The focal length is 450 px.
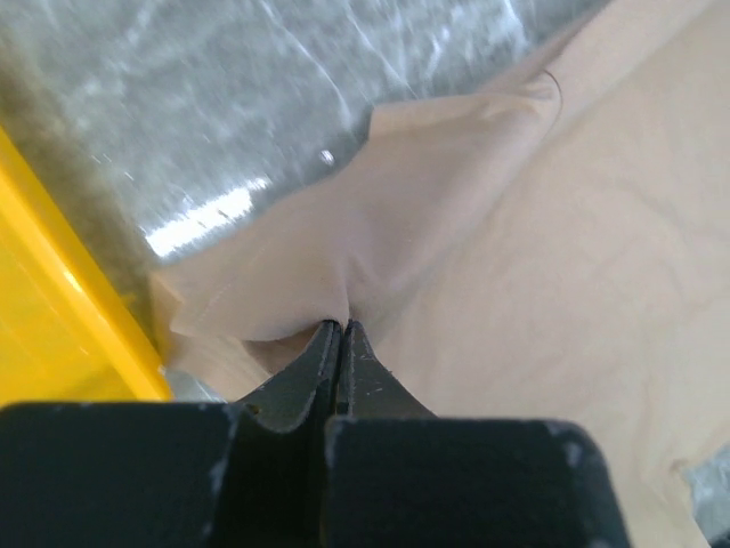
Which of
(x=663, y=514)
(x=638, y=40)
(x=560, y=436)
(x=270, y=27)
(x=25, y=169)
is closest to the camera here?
(x=560, y=436)

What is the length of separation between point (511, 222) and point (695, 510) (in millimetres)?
304

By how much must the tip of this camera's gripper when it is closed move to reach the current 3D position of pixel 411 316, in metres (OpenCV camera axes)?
(0.037, 0.009, 0.146)

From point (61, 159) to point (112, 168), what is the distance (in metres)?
0.026

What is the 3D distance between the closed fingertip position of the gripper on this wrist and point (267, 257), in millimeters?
121

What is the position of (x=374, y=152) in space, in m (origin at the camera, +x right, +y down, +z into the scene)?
(0.007, -0.075, 0.271)

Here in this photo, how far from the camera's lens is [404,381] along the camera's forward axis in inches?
11.89

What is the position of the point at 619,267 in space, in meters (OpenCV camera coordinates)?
(0.186, -0.007, 0.320)

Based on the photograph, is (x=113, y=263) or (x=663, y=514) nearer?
(x=113, y=263)

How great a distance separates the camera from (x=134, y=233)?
0.838 feet

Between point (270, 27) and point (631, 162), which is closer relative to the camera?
point (270, 27)

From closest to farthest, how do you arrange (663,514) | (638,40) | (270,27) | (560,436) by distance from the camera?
(560,436)
(270,27)
(638,40)
(663,514)

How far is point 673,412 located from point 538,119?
0.853 ft

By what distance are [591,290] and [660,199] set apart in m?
0.083

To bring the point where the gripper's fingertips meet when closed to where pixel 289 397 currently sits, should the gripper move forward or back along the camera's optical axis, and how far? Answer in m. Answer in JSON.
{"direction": "back", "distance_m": 0.067}

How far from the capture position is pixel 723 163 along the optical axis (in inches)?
12.73

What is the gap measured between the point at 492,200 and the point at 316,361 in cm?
20.2

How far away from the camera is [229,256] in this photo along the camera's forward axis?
0.263m

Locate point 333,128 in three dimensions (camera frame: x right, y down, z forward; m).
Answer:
(-0.018, -0.089, 0.267)

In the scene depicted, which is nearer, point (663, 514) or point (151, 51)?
point (151, 51)

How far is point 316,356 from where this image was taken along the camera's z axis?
0.107m

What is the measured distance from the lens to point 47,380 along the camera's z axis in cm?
25.5

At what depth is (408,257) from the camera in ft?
0.845

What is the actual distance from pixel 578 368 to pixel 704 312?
113 mm

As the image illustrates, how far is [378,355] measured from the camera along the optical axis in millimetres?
295

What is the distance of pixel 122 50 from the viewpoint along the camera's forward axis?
24.0 centimetres

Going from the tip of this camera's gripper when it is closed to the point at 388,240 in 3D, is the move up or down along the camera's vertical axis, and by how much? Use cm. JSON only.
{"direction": "up", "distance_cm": 3.9}
